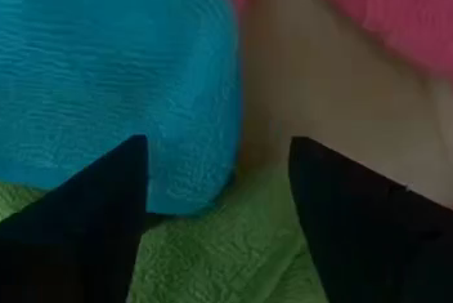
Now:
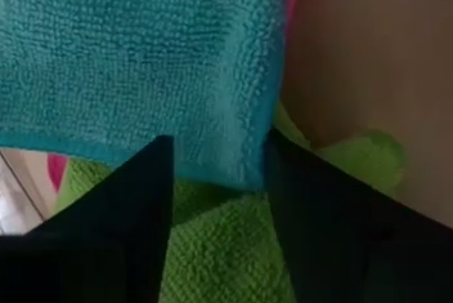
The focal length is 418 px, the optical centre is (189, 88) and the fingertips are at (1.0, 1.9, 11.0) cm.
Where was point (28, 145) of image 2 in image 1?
out of view
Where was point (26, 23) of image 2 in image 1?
out of view
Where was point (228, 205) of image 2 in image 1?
[164, 227]
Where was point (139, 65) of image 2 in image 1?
[94, 86]
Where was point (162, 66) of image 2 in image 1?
[119, 88]
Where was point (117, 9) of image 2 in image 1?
[75, 27]
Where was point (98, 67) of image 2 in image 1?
[48, 87]
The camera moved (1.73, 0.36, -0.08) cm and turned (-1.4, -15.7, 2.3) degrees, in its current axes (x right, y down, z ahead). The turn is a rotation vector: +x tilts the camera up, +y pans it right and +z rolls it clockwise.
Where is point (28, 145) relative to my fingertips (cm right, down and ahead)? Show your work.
Same point in image 1: out of view, so can't triangulate
Depth by eye ≈ 13.1 cm
Right of the camera = (x − centre x) × depth / focal length = (28 − 189) × 13.1 / 418 = -5.0 cm
Down from the camera = (y − centre y) × depth / focal length = (145 − 88) × 13.1 / 418 = 1.8 cm
Offset = (right, down, depth) − fingertips = (-5.0, 1.8, 13.1) − (1.0, 1.9, 11.0) = (-6.0, -0.1, 2.1) cm
Would closing now pinch that exact spot? no
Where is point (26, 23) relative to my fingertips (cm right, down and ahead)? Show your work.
Same point in image 1: out of view, so can't triangulate
Depth by eye ≈ 11.5 cm
Right of the camera = (x − centre x) × depth / focal length = (26 − 189) × 11.5 / 418 = -4.5 cm
Down from the camera = (y − centre y) × depth / focal length = (23 − 88) × 11.5 / 418 = -1.8 cm
Offset = (right, down, depth) − fingertips = (-4.5, -1.8, 11.5) − (1.0, 1.9, 11.0) = (-5.5, -3.7, 0.5) cm
Would closing now pinch that exact spot? no
